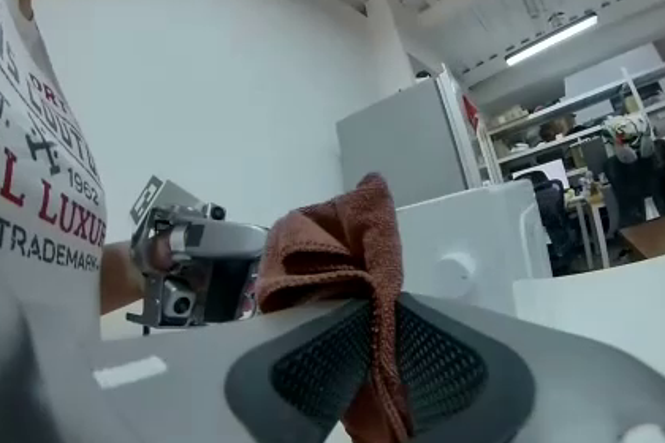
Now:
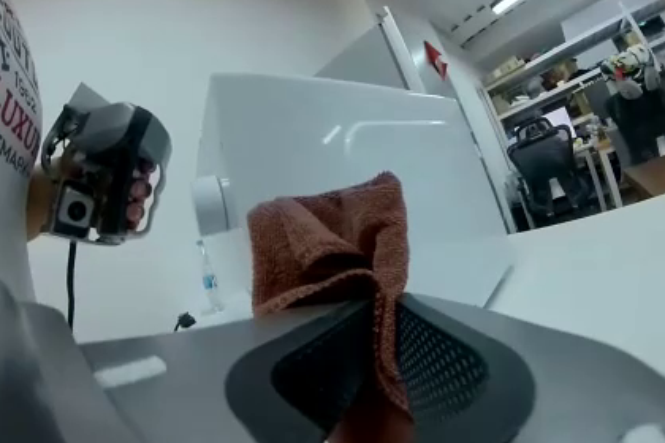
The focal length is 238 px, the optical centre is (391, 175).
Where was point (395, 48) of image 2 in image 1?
[446, 104]
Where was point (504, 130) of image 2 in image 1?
[501, 174]
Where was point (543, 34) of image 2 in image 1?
[547, 86]
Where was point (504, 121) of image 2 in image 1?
[502, 165]
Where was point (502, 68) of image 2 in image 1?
[507, 116]
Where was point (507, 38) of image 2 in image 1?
[513, 87]
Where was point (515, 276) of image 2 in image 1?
[556, 311]
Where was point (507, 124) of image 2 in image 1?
[504, 168]
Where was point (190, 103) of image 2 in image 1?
[231, 113]
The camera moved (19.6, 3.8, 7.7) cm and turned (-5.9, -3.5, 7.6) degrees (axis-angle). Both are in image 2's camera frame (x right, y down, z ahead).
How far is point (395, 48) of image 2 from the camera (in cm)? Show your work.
Match in image 1: (446, 104)
Lens distortion: too large to triangulate
Estimated depth ≈ 70.8 cm
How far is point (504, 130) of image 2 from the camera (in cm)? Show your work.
Match in image 1: (501, 174)
Lens distortion: too large to triangulate
Estimated depth ≈ 295.0 cm
